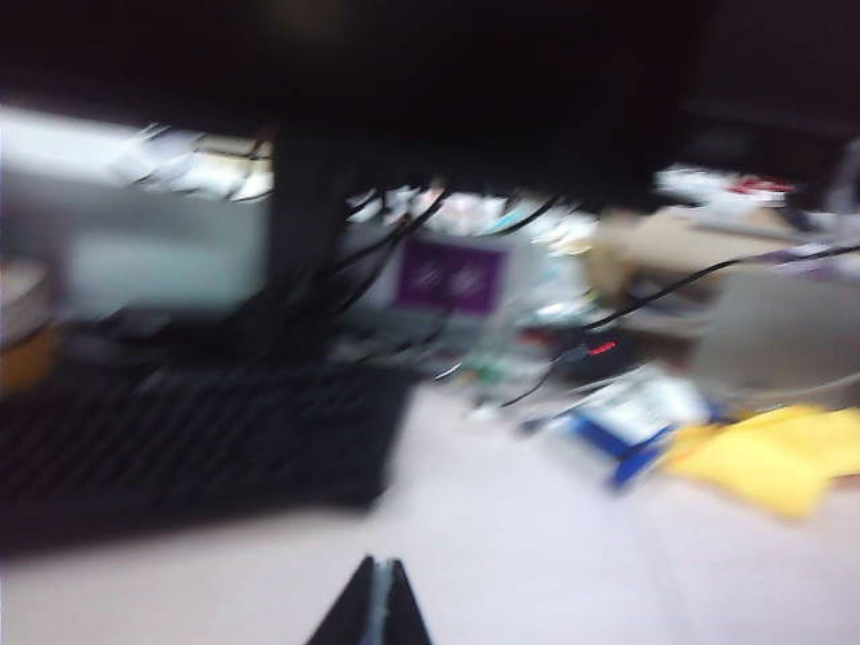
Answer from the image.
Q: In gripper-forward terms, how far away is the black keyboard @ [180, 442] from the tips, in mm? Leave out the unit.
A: 298
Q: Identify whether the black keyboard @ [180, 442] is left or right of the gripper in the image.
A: left
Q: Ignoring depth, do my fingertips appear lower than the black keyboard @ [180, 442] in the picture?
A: yes
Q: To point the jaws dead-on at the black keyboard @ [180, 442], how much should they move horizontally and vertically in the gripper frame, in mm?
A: 192 to the left; 226 down
